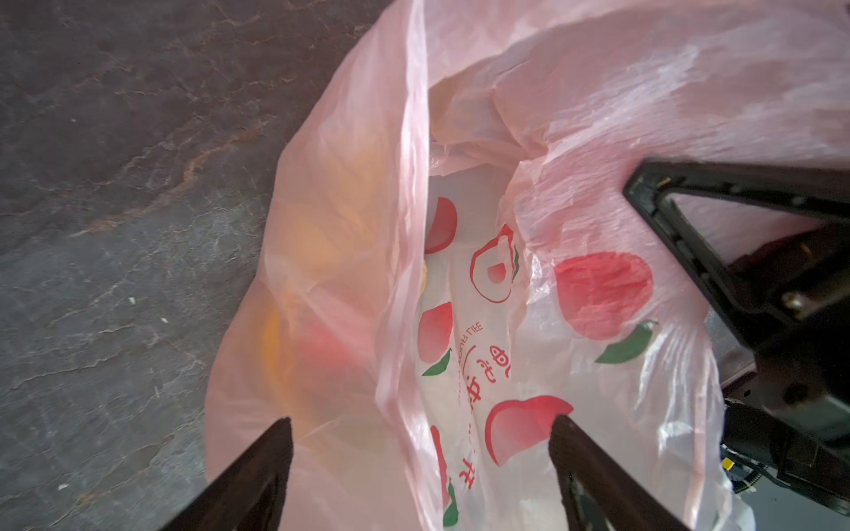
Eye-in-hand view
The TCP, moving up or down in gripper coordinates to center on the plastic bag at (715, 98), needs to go 8.9 cm up.
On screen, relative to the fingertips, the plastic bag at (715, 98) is higher.
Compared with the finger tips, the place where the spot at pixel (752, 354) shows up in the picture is higher.
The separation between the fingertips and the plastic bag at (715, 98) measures 14.5 cm.
